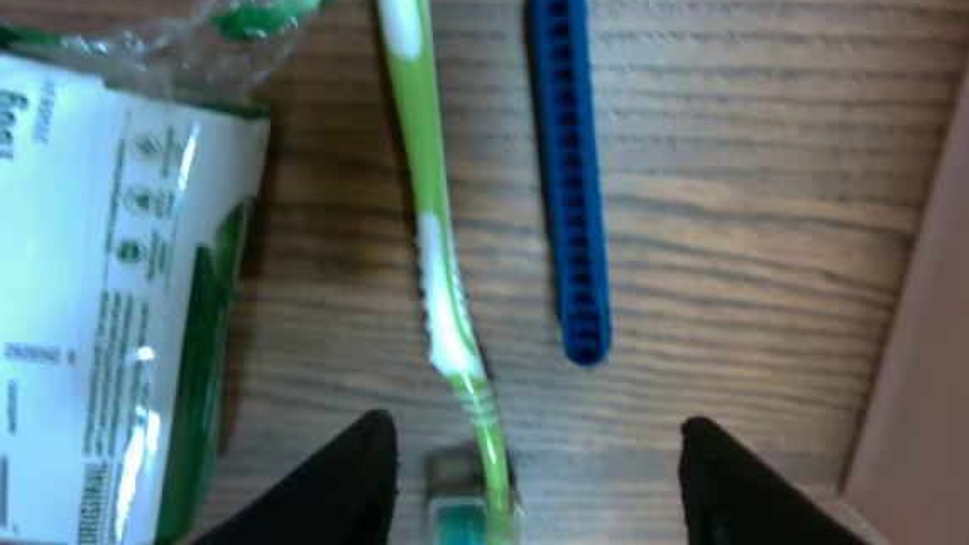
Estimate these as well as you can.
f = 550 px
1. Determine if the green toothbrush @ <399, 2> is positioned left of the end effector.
yes
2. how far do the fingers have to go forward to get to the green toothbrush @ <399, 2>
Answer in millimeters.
That'd be 46 mm.
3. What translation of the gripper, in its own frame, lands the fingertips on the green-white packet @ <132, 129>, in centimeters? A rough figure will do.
It's 6 cm left, 5 cm up and 2 cm forward.
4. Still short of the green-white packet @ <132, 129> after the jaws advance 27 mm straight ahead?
no
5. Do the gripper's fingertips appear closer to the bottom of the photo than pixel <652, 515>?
No.
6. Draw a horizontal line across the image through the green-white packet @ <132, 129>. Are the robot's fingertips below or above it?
The robot's fingertips appear below the green-white packet @ <132, 129> in the image.
